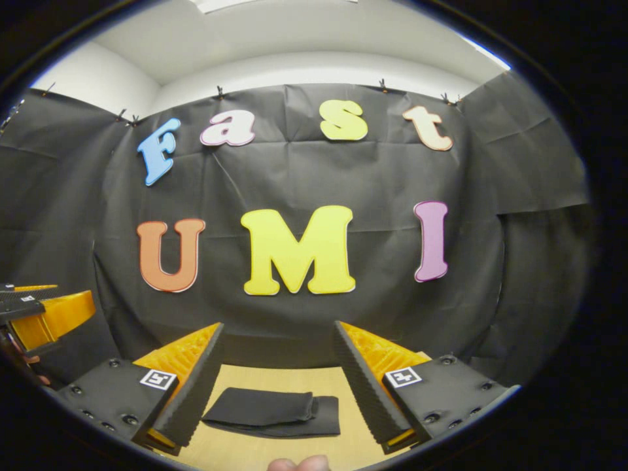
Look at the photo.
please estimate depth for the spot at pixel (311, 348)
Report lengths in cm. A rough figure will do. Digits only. 60
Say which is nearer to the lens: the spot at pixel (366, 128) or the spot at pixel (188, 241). spot at pixel (188, 241)
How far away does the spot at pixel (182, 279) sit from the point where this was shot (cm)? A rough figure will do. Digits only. 58
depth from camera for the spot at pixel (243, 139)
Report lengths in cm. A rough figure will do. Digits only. 66
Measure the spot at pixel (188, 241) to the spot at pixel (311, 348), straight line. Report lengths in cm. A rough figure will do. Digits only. 59
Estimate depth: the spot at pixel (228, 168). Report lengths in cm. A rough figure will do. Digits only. 63
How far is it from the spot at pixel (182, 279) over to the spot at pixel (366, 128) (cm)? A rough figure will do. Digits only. 93
